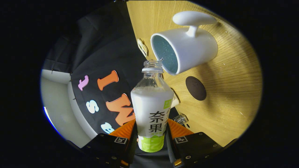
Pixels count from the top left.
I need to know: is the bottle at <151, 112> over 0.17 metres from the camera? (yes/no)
No.

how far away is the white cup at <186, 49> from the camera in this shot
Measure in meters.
About 0.063 metres.

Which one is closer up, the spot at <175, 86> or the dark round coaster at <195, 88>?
The dark round coaster at <195, 88>.

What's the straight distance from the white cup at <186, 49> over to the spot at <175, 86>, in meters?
About 0.359 metres.

